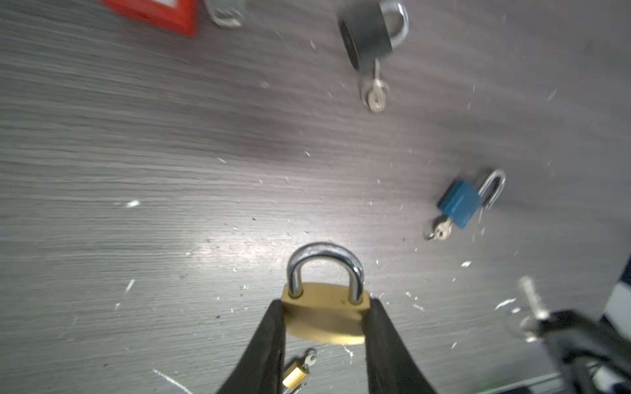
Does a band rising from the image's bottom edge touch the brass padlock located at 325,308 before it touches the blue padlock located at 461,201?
Yes.
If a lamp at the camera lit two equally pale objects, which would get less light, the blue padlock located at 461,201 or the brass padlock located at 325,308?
The blue padlock.
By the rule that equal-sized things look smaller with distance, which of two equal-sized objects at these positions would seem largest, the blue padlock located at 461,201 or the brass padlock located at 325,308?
The brass padlock.
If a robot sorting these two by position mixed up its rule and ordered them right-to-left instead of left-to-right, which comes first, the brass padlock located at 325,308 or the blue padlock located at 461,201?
The blue padlock.
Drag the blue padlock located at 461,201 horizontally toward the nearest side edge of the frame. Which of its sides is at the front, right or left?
Right.
